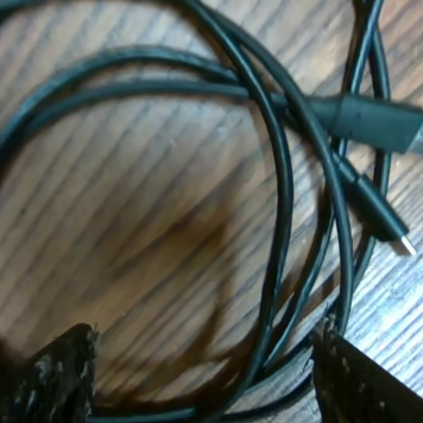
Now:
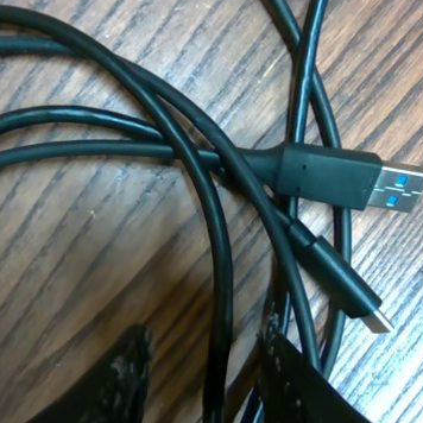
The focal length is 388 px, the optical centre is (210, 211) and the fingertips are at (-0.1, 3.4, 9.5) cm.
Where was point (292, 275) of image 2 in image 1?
[337, 204]
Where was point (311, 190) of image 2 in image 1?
[362, 135]
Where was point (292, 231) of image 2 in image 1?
[341, 168]
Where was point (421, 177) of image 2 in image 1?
out of view
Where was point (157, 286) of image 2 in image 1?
[222, 207]
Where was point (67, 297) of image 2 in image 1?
[147, 211]
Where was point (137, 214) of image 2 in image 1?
[209, 145]
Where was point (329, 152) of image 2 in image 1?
[380, 103]
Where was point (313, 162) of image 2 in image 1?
[366, 111]
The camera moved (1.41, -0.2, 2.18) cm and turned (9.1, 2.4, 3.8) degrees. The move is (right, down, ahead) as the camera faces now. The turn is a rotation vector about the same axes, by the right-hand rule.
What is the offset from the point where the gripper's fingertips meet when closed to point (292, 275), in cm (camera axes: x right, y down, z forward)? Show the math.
In image 1: (337, 204)
Lens distortion: small
With the camera's turn undone = (337, 204) rotated by (-9.1, -2.4, -3.8) degrees = (321, 258)
Parallax in x = 321 - 292 = 29 px
Pixels from centre = 321 - 210 = 111 px
Depth = (focal length * move right - pixels from centre * move ahead) / parallax = (388 * 1.41 - 111 * 2.18) / 29 = (547.08 - 241.98) / 29 = 305.1 / 29 = 10.5 cm
Right of the camera = (x - centre x) * depth / focal length = (292 - 210) * 10.5 / 388 = 2.2 cm
Down from the camera = (y - centre y) * depth / focal length = (275 - 211) * 10.5 / 388 = 1.7 cm
From the fingertips = (right, down, depth) - fingertips = (2.2, 1.7, 10.5) - (-0.1, 3.4, 9.5) = (2.3, -1.7, 1.0) cm
Between the fingers? no
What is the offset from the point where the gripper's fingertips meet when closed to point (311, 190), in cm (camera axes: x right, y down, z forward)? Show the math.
In image 1: (362, 135)
Lens distortion: small
With the camera's turn undone = (362, 135) rotated by (-9.1, -2.4, -3.8) degrees = (338, 189)
Parallax in x = 338 - 311 = 27 px
Pixels from centre = 338 - 210 = 128 px
Depth = (focal length * move right - pixels from centre * move ahead) / parallax = (388 * 1.41 - 128 * 2.18) / 27 = (547.08 - 279.04) / 27 = 268.04 / 27 = 9.9 cm
Right of the camera = (x - centre x) * depth / focal length = (311 - 210) * 9.9 / 388 = 2.6 cm
Down from the camera = (y - centre y) * depth / focal length = (190 - 211) * 9.9 / 388 = -0.5 cm
From the fingertips = (right, down, depth) - fingertips = (2.6, -0.5, 9.9) - (-0.1, 3.4, 9.5) = (2.7, -3.9, 0.4) cm
Between the fingers? no
